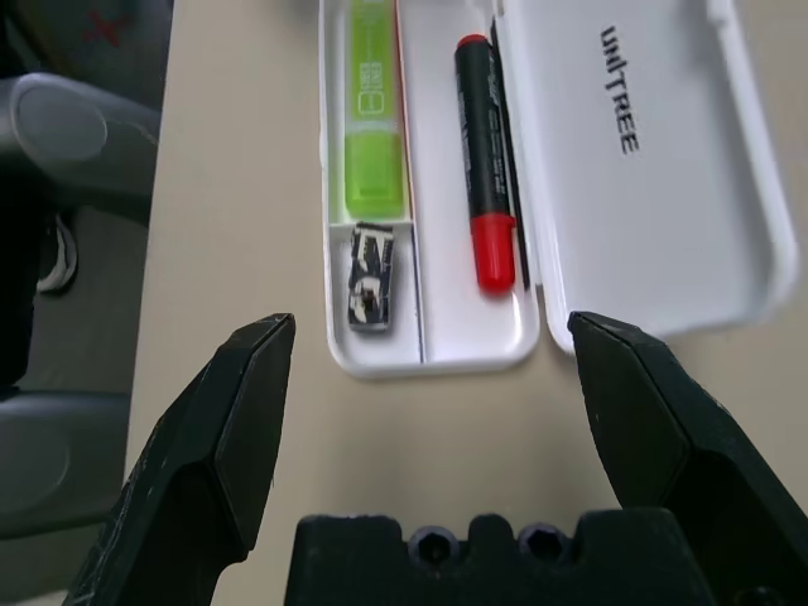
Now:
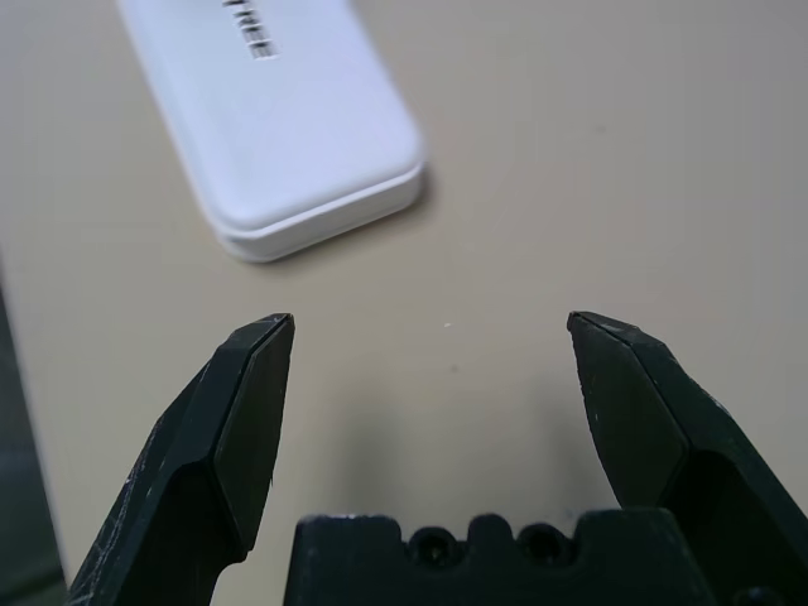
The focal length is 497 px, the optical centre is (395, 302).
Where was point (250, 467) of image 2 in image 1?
on the gripper
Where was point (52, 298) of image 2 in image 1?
[180, 349]
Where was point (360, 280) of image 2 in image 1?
[446, 426]
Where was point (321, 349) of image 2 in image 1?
[389, 480]
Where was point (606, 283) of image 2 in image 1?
hidden
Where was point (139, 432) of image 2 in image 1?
hidden
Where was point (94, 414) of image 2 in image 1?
hidden
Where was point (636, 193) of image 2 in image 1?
[751, 428]
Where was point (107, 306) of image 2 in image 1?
hidden
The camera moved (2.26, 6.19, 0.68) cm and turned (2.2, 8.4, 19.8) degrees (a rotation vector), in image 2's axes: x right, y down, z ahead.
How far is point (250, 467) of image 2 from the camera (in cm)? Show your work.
Match in image 1: it moves with the camera, so can't triangulate
Depth ≈ 9.1 cm
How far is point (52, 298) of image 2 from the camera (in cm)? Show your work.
Match in image 1: (180, 349)
Lens distortion: small
Corrected for the turn = (180, 349) rotated by (-2.2, -8.4, -19.8) degrees = (122, 462)
Disparity in y = 462 − 298 = 164 px
Pixels from centre = 462 − 302 = 160 px
Depth = (focal length × move down − pixels from centre × move ahead) / disparity = (497 × 6.19 − 160 × 0.68) / 164 = (3076.43 − 108.8) / 164 = 2967.63 / 164 = 18.1 cm
